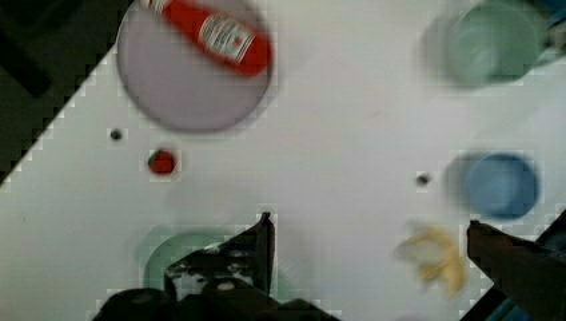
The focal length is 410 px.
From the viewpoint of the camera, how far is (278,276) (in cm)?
60.5

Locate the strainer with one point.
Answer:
(160, 257)
